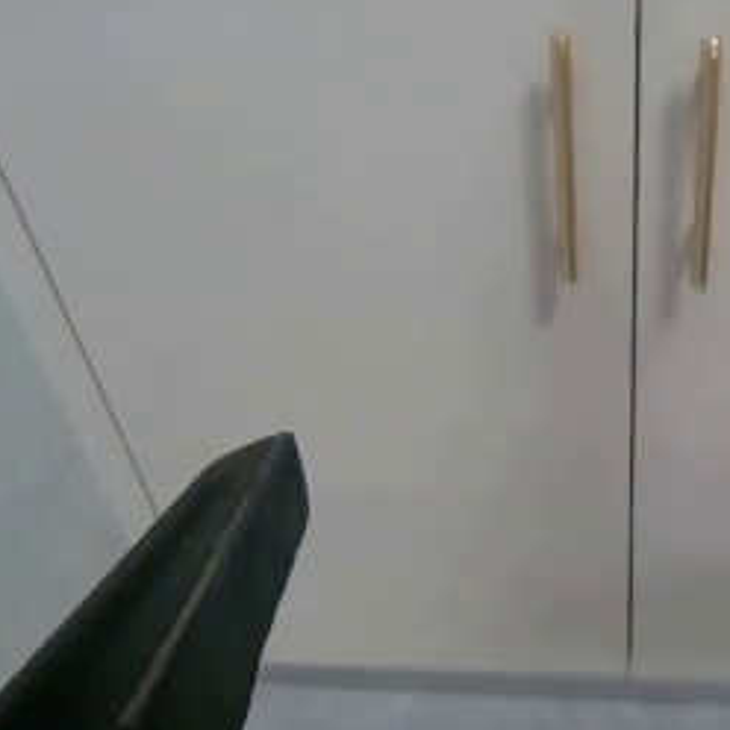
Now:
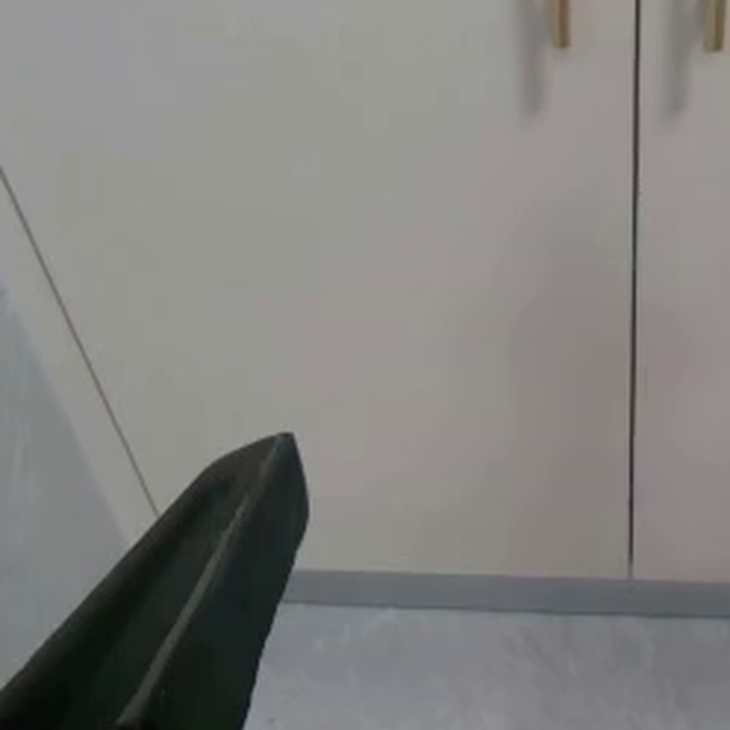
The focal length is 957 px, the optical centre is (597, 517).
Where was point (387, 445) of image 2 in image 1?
[412, 569]
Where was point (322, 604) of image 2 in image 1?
[345, 689]
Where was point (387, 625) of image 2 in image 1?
[408, 708]
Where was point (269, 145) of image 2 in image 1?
[315, 339]
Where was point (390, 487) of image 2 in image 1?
[414, 601]
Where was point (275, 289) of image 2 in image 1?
[317, 448]
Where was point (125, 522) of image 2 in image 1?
hidden
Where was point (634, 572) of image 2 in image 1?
[632, 671]
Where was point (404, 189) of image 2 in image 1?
[431, 373]
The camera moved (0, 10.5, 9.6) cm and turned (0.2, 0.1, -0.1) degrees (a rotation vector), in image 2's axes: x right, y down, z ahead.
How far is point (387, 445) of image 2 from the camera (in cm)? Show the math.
Same point in image 1: (412, 569)
Lens distortion: small
With the camera's turn undone = (412, 569) rotated by (-0.2, -0.1, 0.1) degrees = (410, 572)
Disparity in y = 572 - 445 = 127 px
Pixels from centre = 572 - 517 = 55 px
Depth = (focal length × move down - pixels from centre × move ahead) / disparity = (957 × 10.5 - 55 × 9.6) / 127 = (10048.5 - 528) / 127 = 9520.5 / 127 = 75.0 cm
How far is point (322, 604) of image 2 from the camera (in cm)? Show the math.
Same point in image 1: (345, 689)
Lens distortion: small
With the camera's turn undone = (345, 689) rotated by (-0.2, -0.1, 0.1) degrees = (343, 692)
Disparity in y = 692 - 604 = 88 px
Pixels from centre = 692 - 517 = 175 px
Depth = (focal length × move down - pixels from centre × move ahead) / disparity = (957 × 10.5 - 175 × 9.6) / 88 = (10048.5 - 1680) / 88 = 8368.5 / 88 = 95.1 cm
